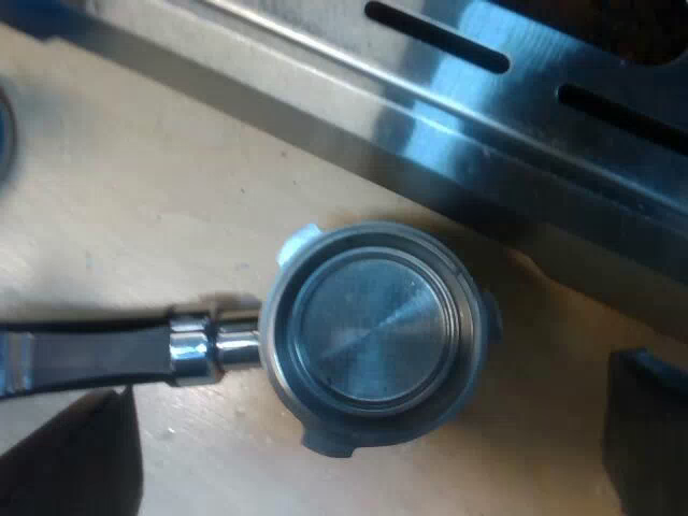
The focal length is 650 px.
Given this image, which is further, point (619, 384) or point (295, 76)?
point (295, 76)

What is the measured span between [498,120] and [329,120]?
0.130ft

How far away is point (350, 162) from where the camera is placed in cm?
20.1

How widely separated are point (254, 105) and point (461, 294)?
74 millimetres

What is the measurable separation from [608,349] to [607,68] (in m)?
0.092

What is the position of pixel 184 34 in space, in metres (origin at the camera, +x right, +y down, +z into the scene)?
(-0.041, -0.057, 0.162)

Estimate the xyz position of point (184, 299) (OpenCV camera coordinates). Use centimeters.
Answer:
(-5.6, 1.0, 21.7)

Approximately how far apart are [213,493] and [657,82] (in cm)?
17.5

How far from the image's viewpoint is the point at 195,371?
19.5 cm

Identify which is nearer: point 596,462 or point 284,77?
point 284,77

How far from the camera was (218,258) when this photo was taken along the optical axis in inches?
8.48

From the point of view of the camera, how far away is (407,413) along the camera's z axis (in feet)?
0.579

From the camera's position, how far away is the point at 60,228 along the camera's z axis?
22.1cm

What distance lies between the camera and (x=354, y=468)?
8.31 inches

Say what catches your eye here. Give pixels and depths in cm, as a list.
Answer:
- holder (371, 328): 18.1 cm

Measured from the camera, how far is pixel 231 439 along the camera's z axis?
21.5 cm

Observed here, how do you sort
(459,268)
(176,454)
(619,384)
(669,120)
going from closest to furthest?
(619,384) → (669,120) → (459,268) → (176,454)

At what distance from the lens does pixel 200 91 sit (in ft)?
0.671
